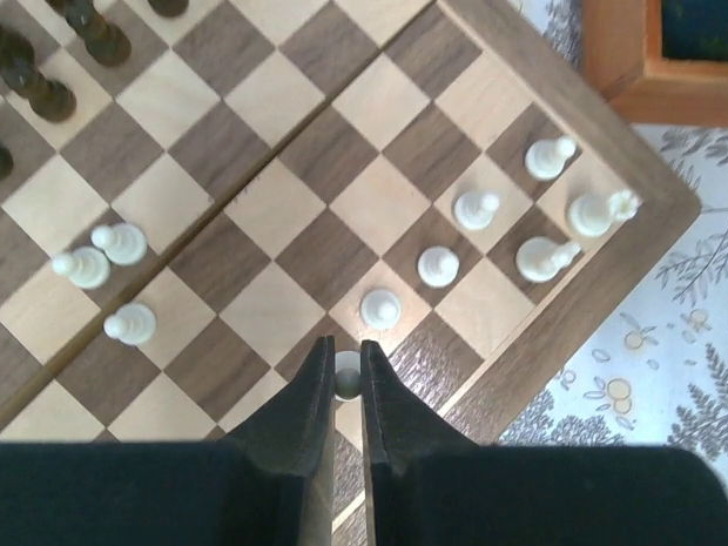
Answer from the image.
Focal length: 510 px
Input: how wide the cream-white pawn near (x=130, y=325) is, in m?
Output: Just about 0.016 m.
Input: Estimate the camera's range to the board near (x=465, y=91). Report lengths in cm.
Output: Around 20.8 cm.
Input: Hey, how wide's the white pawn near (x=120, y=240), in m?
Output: I'd put it at 0.019 m.
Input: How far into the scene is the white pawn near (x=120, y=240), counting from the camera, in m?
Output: 0.190 m or so.
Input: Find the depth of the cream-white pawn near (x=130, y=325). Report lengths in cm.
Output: The cream-white pawn near (x=130, y=325) sits about 19.1 cm away.
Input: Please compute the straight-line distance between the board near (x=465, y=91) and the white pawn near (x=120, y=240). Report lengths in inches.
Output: It comes to 5.9 in.
